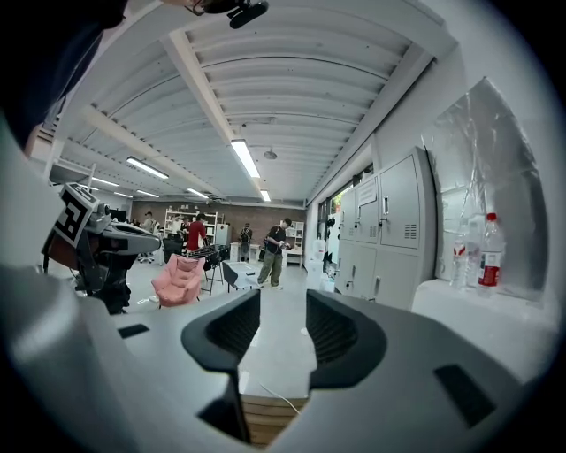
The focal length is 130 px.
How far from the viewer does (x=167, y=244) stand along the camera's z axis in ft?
8.459

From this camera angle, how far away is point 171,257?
1.842 m

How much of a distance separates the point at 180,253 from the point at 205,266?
127.5cm

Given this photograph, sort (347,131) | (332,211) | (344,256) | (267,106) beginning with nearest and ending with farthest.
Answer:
(344,256) → (267,106) → (347,131) → (332,211)

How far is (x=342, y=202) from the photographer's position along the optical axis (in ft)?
4.066

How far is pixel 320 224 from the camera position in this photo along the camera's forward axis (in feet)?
14.940

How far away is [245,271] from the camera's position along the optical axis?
215.0cm

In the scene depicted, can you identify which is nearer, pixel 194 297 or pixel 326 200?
pixel 194 297

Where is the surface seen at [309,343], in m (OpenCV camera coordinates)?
(0.361, 1.574, 1.388)

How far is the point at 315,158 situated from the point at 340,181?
29.20 inches

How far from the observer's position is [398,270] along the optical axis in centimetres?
49.1

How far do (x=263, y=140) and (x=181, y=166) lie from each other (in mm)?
2531

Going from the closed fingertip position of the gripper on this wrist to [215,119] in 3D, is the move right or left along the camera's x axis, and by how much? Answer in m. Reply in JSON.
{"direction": "left", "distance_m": 0.808}

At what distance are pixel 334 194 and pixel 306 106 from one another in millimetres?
2571

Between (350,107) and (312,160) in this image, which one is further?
(312,160)

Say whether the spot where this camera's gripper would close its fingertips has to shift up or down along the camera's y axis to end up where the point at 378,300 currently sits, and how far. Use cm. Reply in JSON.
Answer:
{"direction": "down", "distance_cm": 36.4}

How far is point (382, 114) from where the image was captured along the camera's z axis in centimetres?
95.6

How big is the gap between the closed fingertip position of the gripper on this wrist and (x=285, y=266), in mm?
5228

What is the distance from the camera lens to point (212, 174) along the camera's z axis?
3491 mm

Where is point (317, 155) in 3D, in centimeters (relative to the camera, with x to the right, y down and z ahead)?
(65.0, -129.0, 230.8)

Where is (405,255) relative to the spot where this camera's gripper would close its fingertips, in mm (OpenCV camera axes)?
(556, 87, 358)

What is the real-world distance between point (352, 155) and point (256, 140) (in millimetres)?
1556

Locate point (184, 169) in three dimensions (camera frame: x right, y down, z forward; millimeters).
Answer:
(-2677, -1490, 3025)

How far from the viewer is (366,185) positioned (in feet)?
2.715

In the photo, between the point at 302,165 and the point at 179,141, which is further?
the point at 302,165

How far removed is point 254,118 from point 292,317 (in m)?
3.082

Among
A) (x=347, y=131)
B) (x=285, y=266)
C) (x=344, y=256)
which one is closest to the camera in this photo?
(x=344, y=256)
